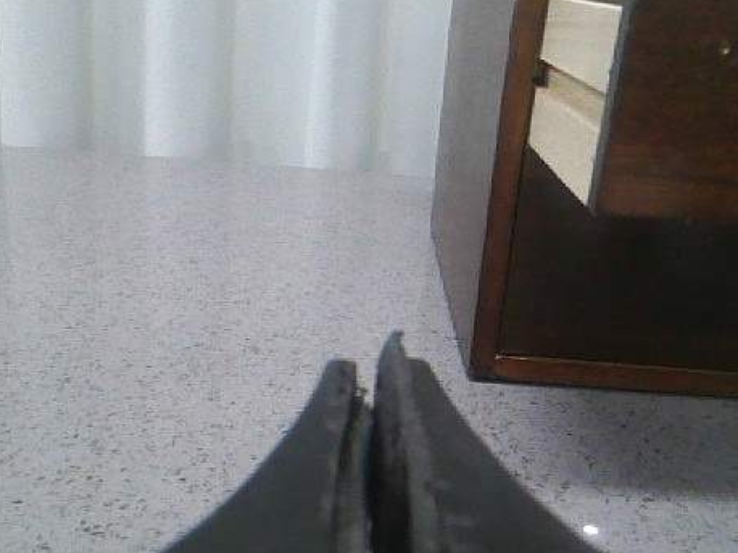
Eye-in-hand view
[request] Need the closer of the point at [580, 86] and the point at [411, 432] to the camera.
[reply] The point at [411, 432]
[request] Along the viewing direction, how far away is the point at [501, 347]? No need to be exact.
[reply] 0.37 metres
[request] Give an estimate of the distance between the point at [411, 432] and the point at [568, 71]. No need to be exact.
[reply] 0.22 metres
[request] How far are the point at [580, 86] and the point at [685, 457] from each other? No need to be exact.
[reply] 0.16 metres
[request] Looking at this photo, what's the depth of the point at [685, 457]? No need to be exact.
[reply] 0.33 metres
